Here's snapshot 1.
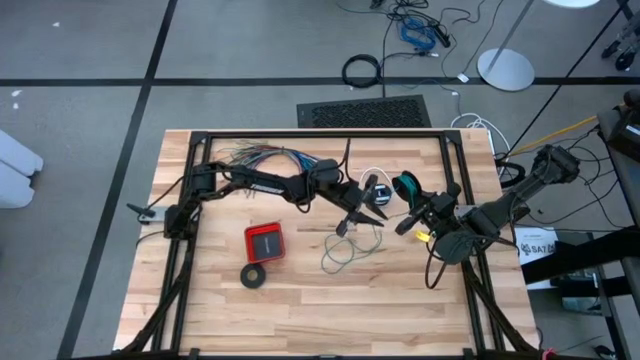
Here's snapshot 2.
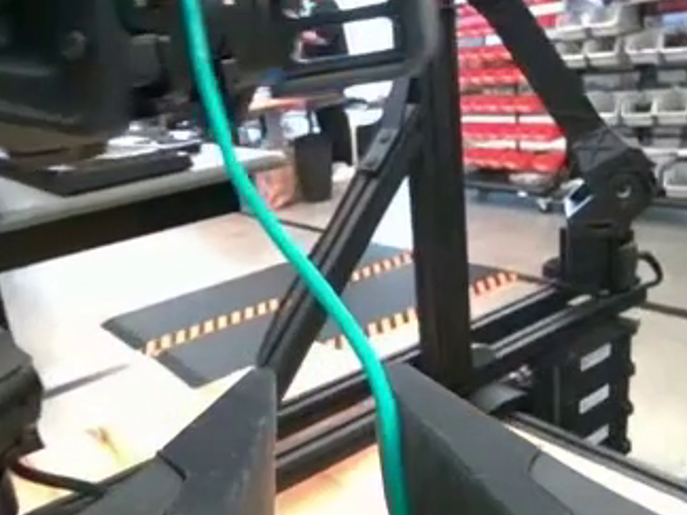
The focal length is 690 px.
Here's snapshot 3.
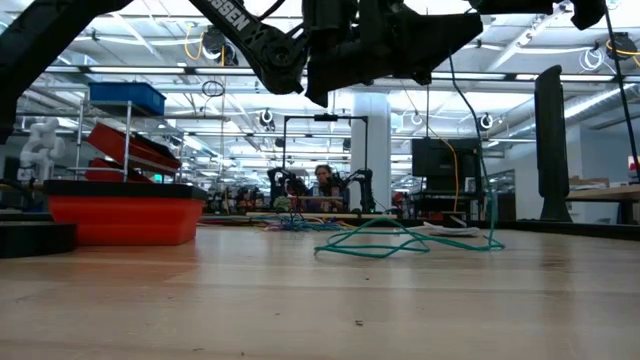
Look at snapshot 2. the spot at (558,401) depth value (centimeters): 63
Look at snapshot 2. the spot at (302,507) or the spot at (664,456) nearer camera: spot at (302,507)
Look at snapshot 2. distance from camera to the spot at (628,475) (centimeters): 46
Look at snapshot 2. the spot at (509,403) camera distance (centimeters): 55
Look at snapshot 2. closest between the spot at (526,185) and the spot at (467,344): spot at (467,344)
